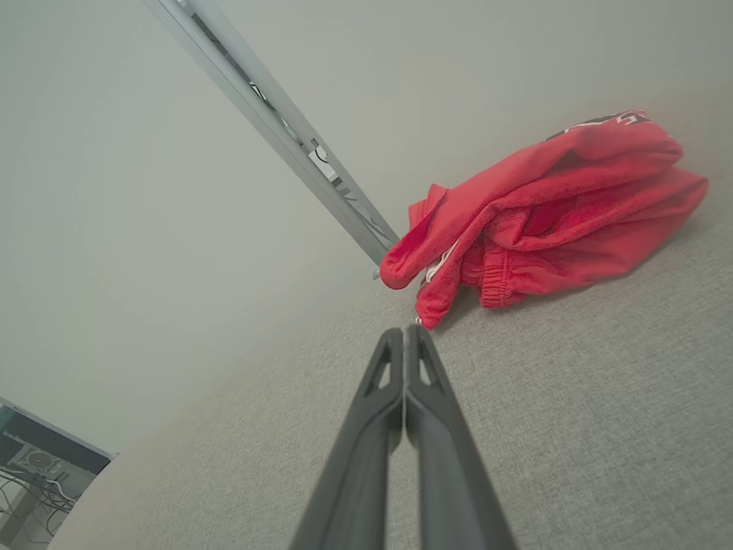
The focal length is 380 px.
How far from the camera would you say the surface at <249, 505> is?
Looks like 28.8cm.
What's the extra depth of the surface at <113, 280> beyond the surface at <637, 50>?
23.9cm.
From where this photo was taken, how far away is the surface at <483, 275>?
Approximately 24.9cm.
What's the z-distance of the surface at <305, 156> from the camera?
About 68.8cm.
